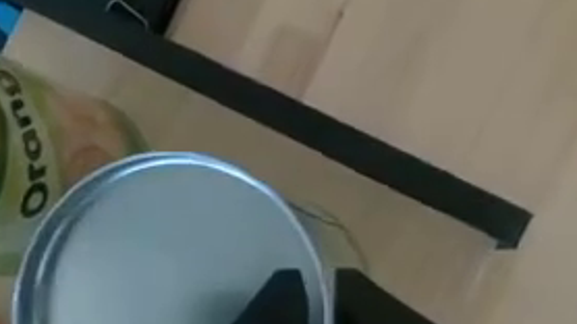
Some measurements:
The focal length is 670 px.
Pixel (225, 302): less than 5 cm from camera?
No.
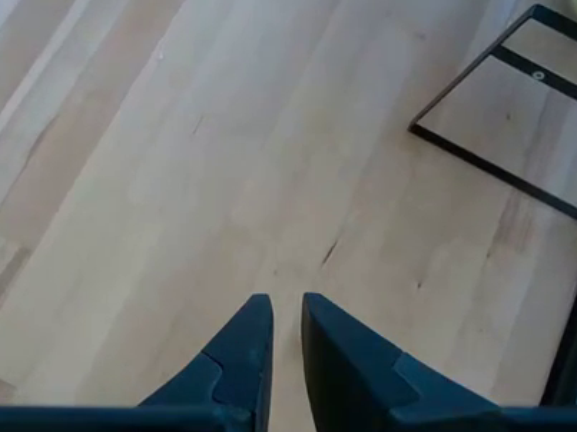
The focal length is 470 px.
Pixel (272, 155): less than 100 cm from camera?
Yes.
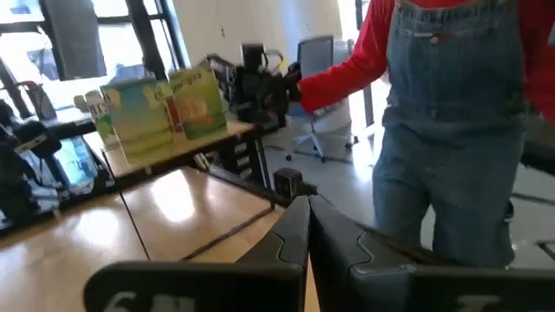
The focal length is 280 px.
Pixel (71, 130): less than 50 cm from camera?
No.
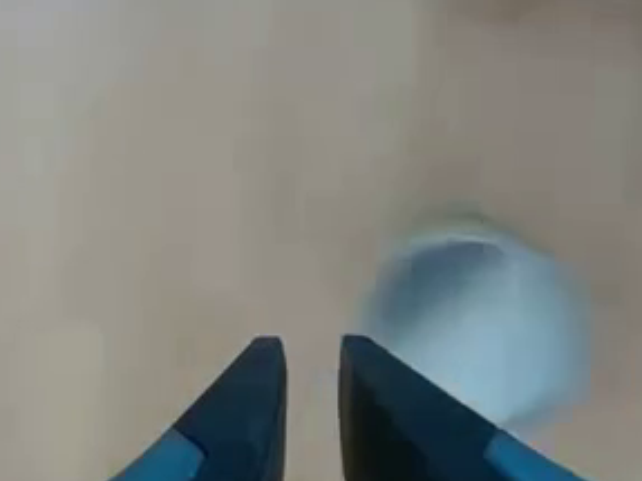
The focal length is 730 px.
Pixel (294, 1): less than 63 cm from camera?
Yes.
